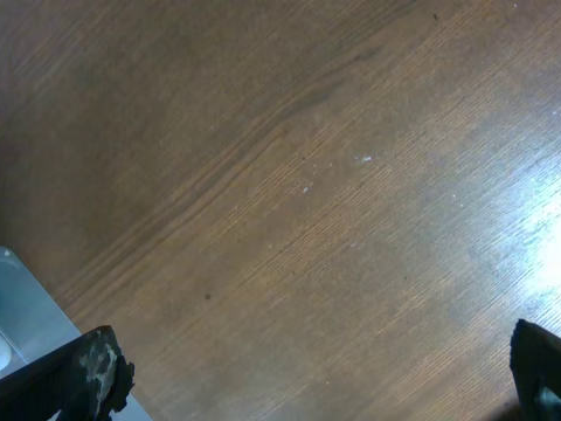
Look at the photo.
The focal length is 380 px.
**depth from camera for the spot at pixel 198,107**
0.327 m.

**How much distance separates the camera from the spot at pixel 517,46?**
0.287 m.

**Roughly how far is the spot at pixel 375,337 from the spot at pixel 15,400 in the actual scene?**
0.299 m.

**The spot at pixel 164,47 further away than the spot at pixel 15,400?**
Yes.

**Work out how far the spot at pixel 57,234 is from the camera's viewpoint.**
0.356 m.

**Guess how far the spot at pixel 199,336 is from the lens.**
0.346 m.

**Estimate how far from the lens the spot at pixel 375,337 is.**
0.324 m.

